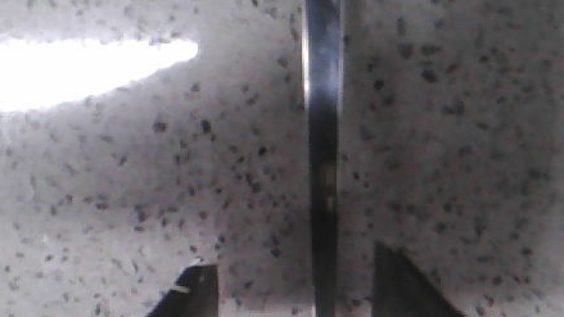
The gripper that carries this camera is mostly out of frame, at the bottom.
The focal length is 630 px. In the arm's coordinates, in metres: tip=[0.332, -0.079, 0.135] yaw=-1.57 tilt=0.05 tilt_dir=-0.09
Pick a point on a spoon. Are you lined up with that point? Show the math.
Spoon: pixel (324, 167)
Where the gripper would land: (301, 257)
Error right in the image ≈ 0.005 m
Error up in the image ≈ 0.020 m
Image right, in the arm's axes = (cos(yaw), sin(yaw)) = (cos(-1.57), sin(-1.57)) = (0.001, -1.000)
Image up, in the arm's axes = (-sin(yaw), cos(yaw)) = (1.000, 0.001)
Move = error right * image right + error up * image up = 0.005 * (0.001, -1.000) + 0.020 * (1.000, 0.001) = (0.020, -0.005) m
New position = tip + move = (0.332, -0.079) + (0.020, -0.005) = (0.352, -0.084) m
Distance to move = sqrt(0.020^2 + (-0.005)^2) = 0.021 m
Lined up (within 0.02 m)? 0.021 >= 0.02, so no
